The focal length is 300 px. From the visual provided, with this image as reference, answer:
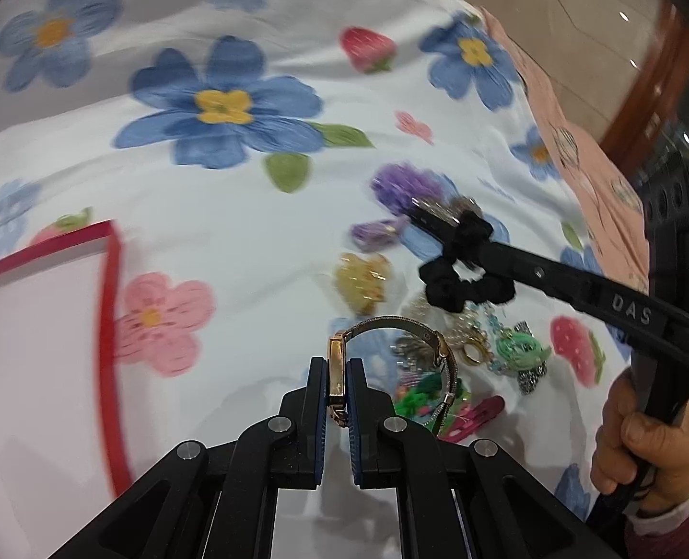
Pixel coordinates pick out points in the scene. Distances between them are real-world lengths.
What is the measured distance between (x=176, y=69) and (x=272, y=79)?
14.7 centimetres

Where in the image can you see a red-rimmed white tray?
[37,351]

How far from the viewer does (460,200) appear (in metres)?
0.288

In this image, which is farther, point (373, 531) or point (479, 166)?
point (479, 166)

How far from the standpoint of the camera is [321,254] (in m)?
0.236

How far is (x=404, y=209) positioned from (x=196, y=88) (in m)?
0.319

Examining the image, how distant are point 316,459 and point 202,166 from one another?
0.279 meters

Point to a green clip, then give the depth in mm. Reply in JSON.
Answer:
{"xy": [521, 351], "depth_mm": 219}

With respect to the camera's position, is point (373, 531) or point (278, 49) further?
point (278, 49)

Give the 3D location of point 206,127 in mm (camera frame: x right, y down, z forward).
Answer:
(-162, -183, 291)

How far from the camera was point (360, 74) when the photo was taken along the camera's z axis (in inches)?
16.88

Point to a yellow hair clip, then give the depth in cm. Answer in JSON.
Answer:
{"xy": [363, 279], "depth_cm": 20.7}

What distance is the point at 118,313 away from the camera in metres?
0.162

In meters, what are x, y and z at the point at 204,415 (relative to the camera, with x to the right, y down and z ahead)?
(-0.081, 0.078, 0.145)

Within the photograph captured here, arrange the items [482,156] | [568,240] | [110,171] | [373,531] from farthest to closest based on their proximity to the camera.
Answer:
1. [482,156]
2. [568,240]
3. [110,171]
4. [373,531]

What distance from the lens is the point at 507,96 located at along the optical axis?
1.545 ft

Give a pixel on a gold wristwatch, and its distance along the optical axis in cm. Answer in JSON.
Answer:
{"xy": [337, 370], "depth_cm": 11.3}

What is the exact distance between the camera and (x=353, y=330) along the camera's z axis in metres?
0.134

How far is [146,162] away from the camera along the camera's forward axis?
237mm

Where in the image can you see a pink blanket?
(579, 135)

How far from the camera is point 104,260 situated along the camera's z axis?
0.152 m

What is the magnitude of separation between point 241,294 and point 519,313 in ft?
0.850

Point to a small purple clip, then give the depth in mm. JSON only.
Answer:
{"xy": [378, 233], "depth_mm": 243}
